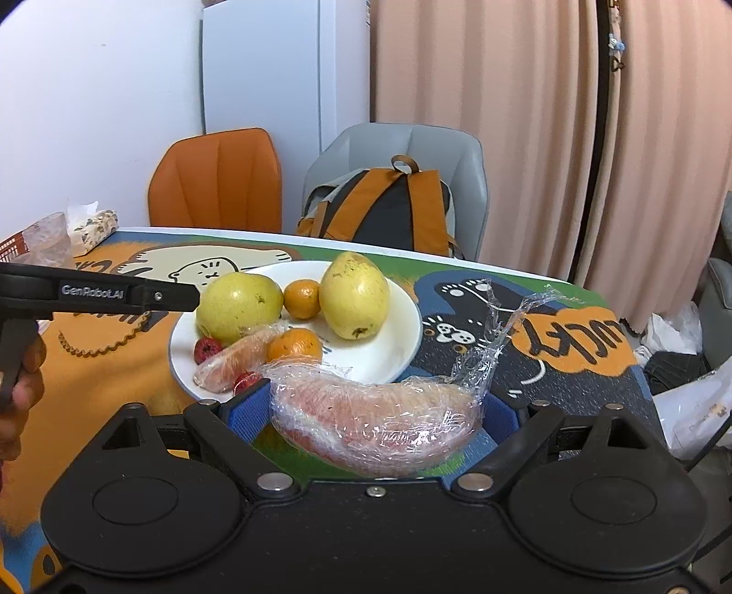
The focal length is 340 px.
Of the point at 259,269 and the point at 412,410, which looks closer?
the point at 412,410

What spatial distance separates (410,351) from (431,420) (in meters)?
0.123

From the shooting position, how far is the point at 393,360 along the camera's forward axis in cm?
24.1

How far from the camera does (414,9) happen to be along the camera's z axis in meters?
1.040

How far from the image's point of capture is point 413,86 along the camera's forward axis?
1.240 metres

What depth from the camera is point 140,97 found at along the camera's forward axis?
754 mm

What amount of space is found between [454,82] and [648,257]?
47.78 inches

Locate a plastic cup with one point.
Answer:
(46, 242)

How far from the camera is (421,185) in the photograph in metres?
0.703

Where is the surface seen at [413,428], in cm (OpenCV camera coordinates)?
(1.3, 4.4, 11.1)

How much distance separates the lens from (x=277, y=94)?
94.7 cm

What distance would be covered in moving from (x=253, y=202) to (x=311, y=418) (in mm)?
1041

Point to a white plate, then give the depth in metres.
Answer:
(412, 320), 0.270 metres

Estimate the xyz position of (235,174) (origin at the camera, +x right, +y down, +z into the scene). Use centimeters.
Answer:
(-46.1, -41.8, 100.1)

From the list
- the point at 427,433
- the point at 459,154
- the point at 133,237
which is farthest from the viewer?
the point at 459,154

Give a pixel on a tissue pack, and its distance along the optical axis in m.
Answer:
[96, 229], 0.518 m

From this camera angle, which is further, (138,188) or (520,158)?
(520,158)

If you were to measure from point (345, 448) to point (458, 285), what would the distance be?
1.038ft

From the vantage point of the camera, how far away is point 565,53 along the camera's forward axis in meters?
0.944

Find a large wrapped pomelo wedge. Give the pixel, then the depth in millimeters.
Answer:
(375, 421), 113 millimeters

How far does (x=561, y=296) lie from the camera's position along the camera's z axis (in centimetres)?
38.0
